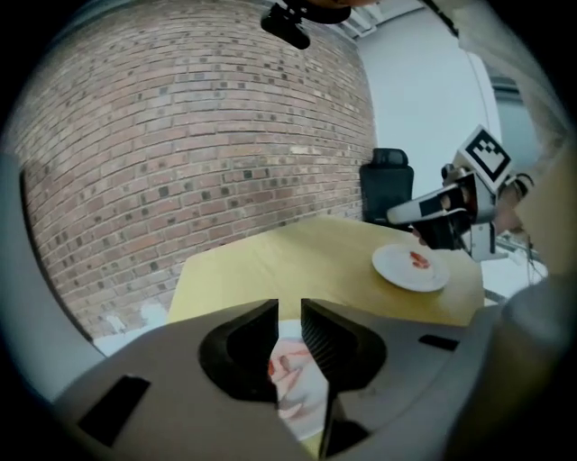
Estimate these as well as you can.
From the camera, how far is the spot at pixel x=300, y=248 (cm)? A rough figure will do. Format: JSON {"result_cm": 37}
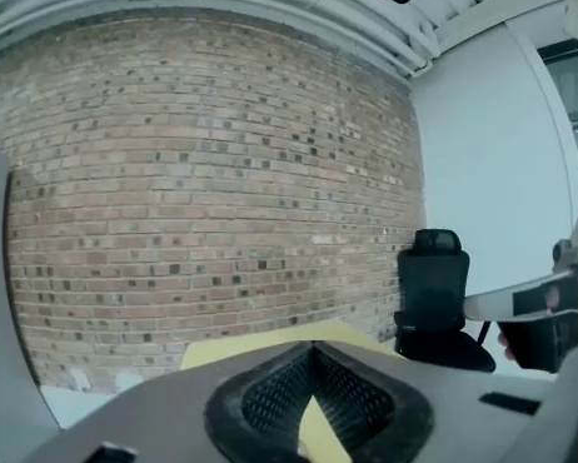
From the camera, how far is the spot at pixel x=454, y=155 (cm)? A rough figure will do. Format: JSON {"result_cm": 109}
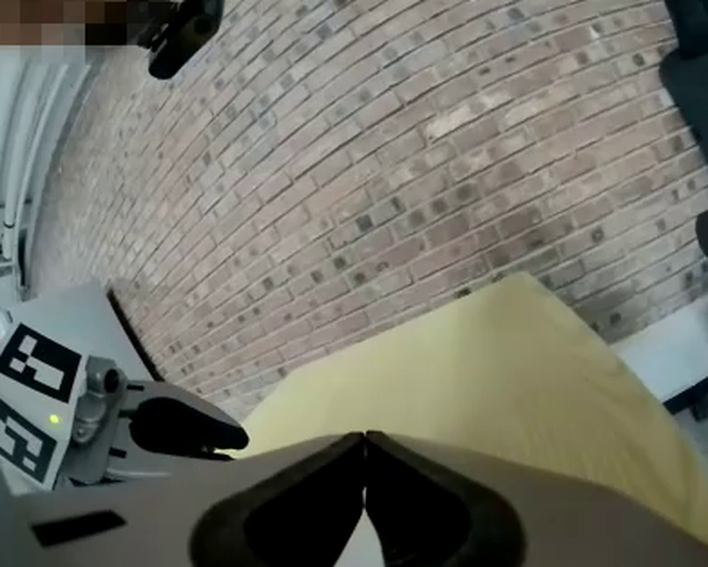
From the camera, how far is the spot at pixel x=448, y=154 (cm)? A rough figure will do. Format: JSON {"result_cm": 62}
